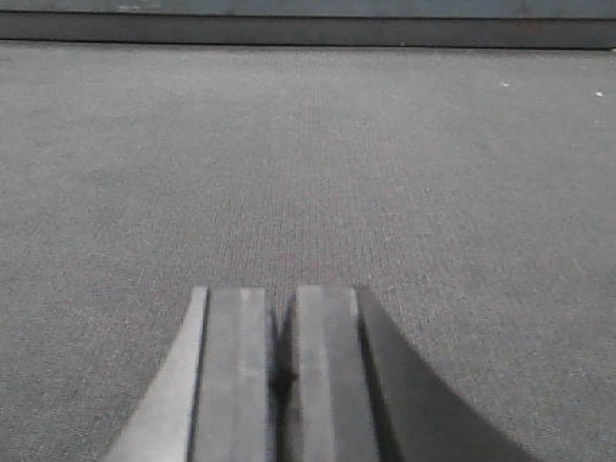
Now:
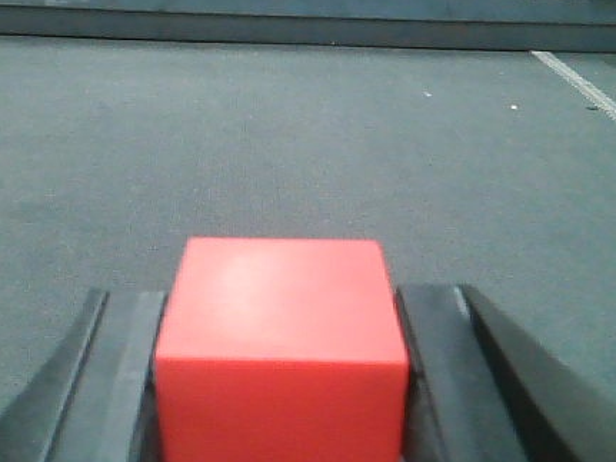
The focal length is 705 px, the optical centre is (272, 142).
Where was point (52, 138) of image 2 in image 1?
[122, 119]
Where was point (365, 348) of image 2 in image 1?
out of view
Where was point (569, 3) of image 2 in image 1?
out of view
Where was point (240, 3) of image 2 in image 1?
[308, 5]
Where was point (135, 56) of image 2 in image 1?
[203, 57]
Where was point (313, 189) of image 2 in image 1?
[387, 162]
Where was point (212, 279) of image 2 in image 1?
moved
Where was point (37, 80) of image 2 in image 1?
[109, 76]
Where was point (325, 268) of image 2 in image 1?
moved
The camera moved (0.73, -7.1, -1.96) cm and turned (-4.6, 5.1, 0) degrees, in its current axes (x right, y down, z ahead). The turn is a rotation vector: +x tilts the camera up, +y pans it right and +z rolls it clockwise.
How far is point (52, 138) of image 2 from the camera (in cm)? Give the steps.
Same point in image 1: (122, 119)
Lens distortion: small
With the camera's turn undone = (122, 119) rotated by (4.6, -5.1, 0) degrees = (54, 61)
Shift in y = 61 - 138 = -77 px
Pixels from centre = 61 - 142 = -81 px
Depth = (focal length * move down - pixels from centre * move ahead) / shift = (705 * (-7.1) - (-81) * (-1.96)) / (-77) = (-5005.5 - 158.76) / (-77) = -5164.26 / (-77) = 67.1 cm
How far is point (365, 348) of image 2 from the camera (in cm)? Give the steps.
Same point in image 1: out of view, so can't triangulate
Estimated depth ~ 8.9 cm
